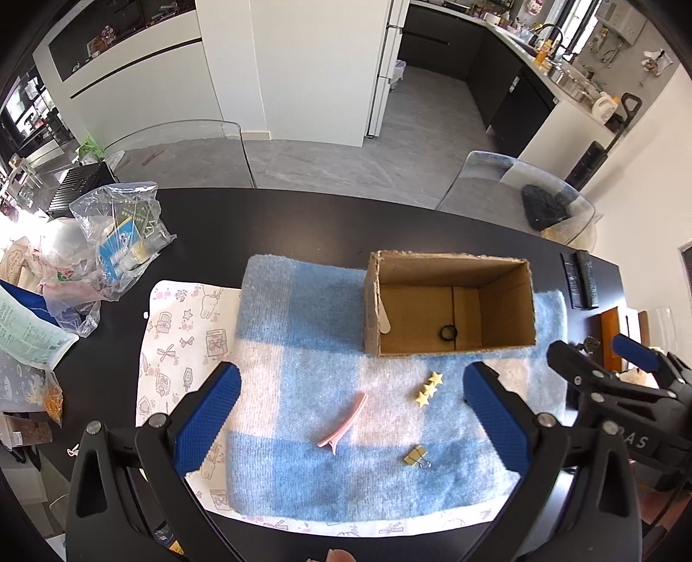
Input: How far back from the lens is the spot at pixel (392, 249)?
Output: Around 17.8in.
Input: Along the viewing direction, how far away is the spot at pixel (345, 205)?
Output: Around 18.7in.
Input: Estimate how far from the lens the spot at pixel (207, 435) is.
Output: Around 3.0in.
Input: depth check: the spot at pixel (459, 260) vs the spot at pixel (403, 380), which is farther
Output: The spot at pixel (403, 380).
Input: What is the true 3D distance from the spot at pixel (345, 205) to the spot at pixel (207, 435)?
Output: Around 17.7in.
